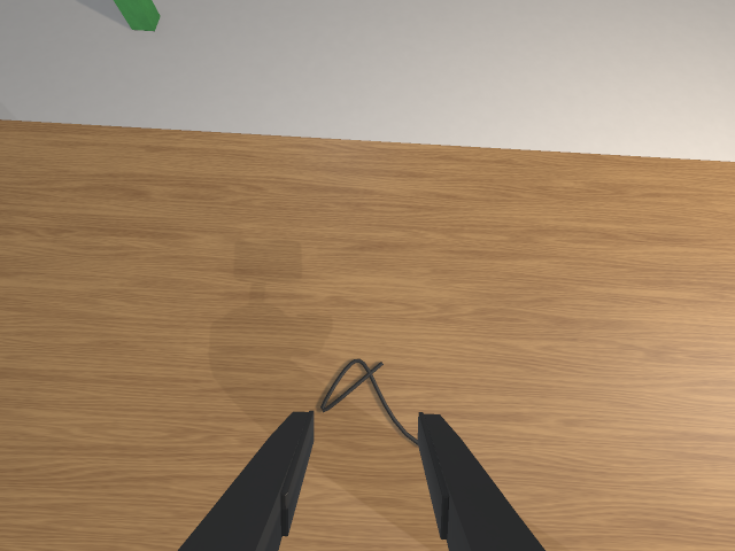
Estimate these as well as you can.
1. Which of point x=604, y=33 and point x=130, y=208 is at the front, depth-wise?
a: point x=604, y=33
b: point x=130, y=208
b
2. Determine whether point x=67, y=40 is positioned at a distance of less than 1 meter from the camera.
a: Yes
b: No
b
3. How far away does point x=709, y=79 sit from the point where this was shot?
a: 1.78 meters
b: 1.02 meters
a
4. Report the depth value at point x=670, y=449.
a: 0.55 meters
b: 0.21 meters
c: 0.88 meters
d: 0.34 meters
d
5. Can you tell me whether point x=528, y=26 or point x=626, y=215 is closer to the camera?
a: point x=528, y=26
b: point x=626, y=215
b
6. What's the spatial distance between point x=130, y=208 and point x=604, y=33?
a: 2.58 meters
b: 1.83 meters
a
